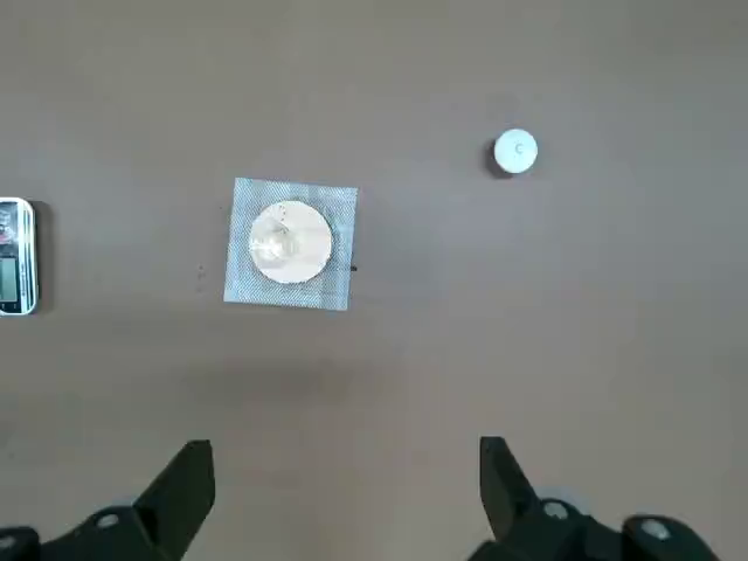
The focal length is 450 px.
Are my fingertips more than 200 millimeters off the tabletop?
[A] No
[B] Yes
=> [B] Yes
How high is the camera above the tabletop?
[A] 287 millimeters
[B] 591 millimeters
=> [B] 591 millimeters
